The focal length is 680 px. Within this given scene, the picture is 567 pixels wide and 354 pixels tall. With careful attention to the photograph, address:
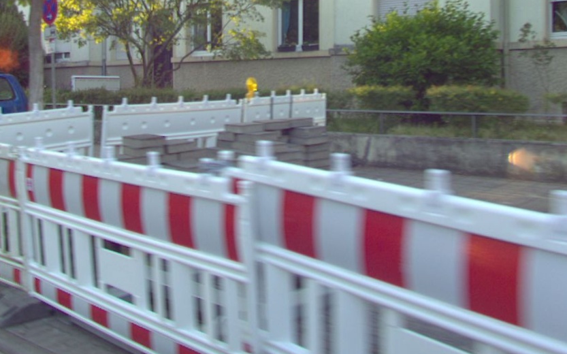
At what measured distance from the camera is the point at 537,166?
9049 millimetres

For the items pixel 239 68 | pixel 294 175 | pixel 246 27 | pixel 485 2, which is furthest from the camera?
pixel 239 68

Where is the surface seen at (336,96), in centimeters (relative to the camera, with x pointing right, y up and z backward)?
(83, 126, -1097)

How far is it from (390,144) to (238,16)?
11591mm

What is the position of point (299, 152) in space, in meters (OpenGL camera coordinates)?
(0.14, 0.24, -6.71)

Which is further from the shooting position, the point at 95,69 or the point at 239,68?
the point at 95,69

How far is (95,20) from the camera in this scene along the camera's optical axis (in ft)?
47.6

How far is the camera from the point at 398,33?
13.4 m

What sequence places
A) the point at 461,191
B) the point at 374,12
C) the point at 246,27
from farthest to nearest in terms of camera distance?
the point at 246,27 → the point at 374,12 → the point at 461,191

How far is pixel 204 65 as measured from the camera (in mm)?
21559

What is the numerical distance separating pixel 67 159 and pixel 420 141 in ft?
16.9

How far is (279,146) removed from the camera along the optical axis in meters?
6.56

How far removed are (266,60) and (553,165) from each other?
1221cm

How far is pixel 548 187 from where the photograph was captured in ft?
27.5

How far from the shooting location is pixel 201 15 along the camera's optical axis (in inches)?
772

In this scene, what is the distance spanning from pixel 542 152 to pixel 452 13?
554 centimetres

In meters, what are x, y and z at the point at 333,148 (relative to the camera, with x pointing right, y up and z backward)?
(0.52, 0.30, -7.39)

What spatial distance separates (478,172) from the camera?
948cm

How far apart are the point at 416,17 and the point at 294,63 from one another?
644 centimetres

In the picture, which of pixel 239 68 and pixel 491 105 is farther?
pixel 239 68

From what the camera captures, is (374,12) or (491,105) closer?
(491,105)

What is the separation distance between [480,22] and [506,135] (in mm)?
5502

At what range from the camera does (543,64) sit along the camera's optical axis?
15570 millimetres
